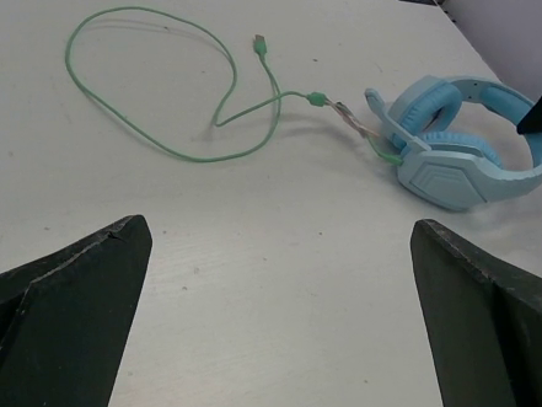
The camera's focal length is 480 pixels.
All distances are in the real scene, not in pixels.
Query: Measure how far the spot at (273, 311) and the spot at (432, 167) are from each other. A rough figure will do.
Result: 10 in.
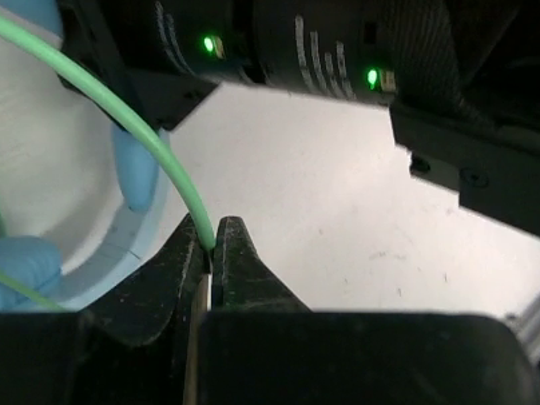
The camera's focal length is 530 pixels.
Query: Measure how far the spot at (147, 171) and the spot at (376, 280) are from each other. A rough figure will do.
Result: 9 in.
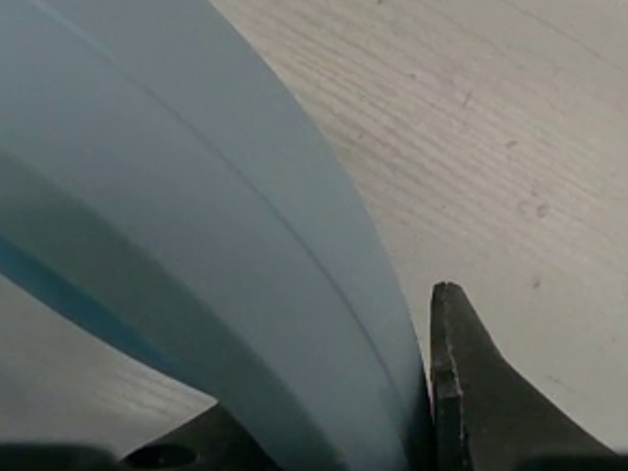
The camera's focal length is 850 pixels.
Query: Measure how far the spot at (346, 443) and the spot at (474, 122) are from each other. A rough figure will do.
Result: 7 in.
